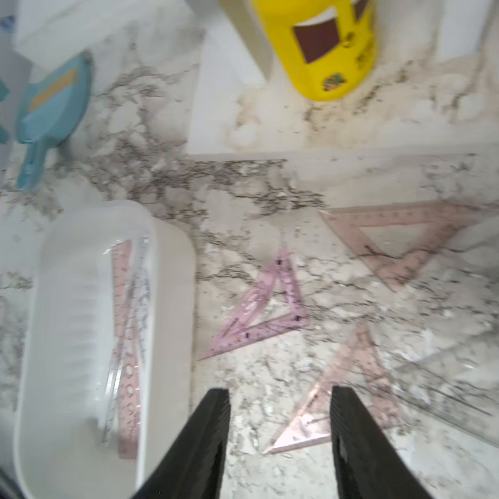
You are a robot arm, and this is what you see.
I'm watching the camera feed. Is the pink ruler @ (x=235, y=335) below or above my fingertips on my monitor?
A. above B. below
A

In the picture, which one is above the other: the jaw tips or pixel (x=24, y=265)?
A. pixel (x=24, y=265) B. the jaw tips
A

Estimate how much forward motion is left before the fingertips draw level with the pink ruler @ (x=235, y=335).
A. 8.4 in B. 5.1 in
B

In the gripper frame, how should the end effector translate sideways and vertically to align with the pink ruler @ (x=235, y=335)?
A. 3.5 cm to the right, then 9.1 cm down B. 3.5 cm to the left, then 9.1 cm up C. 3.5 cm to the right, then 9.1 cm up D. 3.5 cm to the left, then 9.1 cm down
D

